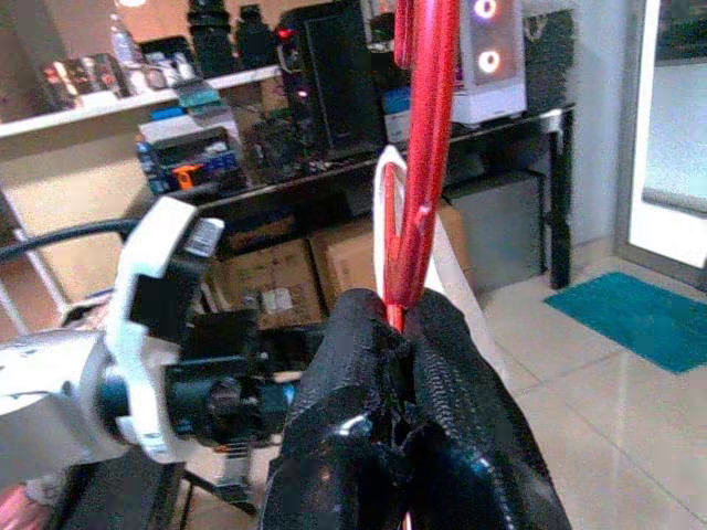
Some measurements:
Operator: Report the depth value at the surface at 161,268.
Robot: Looks like 6.8 inches.
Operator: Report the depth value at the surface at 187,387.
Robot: Looks like 8.1 inches.
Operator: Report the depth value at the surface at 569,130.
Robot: Looks like 55.3 inches.
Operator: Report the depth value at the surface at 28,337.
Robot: Looks like 8.8 inches.
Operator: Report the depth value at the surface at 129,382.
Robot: Looks like 7.7 inches.
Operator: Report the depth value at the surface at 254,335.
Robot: Looks like 8.7 inches.
